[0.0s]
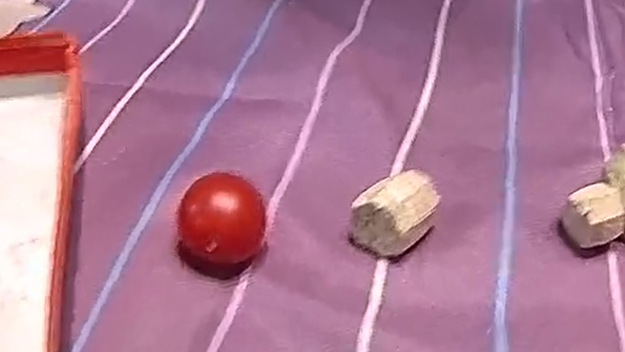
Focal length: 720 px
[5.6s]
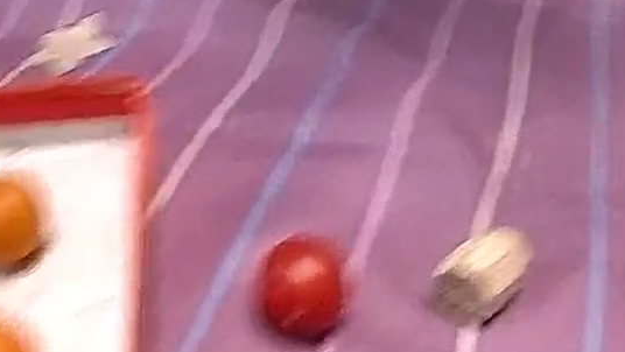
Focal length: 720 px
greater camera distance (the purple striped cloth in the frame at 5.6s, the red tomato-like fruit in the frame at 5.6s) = The purple striped cloth.
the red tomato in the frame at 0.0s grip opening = 3.0 centimeters.
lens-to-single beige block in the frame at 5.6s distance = 23.3 centimeters.
